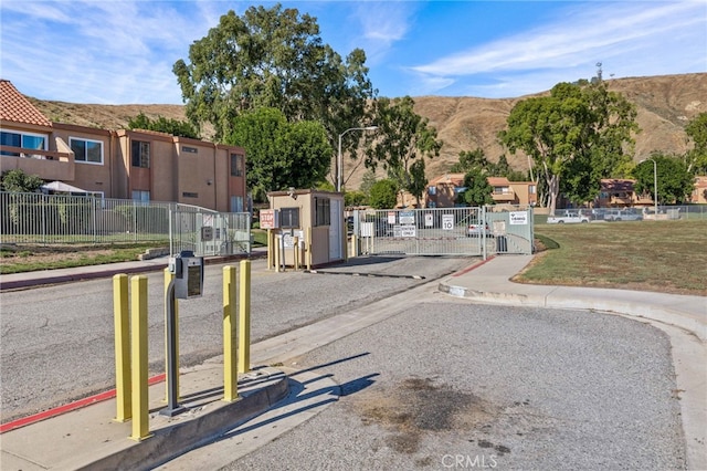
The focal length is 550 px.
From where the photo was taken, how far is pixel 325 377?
6043mm

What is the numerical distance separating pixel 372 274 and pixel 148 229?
13321 millimetres

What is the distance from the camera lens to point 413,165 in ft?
221

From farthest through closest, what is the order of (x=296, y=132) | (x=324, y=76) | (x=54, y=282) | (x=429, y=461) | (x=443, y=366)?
(x=324, y=76)
(x=296, y=132)
(x=54, y=282)
(x=443, y=366)
(x=429, y=461)

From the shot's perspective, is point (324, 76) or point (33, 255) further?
point (324, 76)

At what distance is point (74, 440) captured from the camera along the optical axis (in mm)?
3979

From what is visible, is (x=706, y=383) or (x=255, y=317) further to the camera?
(x=255, y=317)

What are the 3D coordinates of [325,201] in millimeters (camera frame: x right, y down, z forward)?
(-950, -1136, 18703)

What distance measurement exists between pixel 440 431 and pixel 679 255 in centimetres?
1828

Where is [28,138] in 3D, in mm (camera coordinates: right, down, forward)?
(-17600, -5229, 30016)

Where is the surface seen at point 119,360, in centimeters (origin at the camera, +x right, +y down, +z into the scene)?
(-177, 95, 421)

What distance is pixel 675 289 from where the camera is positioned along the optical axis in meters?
11.5

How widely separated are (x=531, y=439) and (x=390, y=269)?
1405 centimetres

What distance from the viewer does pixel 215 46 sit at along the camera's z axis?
49625 millimetres

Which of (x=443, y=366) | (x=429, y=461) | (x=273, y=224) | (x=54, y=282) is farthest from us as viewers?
(x=273, y=224)

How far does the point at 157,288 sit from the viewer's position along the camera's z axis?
13.2 meters

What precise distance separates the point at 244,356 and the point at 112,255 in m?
16.0

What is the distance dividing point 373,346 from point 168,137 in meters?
31.9

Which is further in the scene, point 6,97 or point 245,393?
point 6,97

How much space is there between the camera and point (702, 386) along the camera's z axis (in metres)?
5.62

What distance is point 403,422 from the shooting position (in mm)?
4648

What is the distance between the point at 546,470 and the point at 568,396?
1703mm

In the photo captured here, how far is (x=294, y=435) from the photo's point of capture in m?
4.44
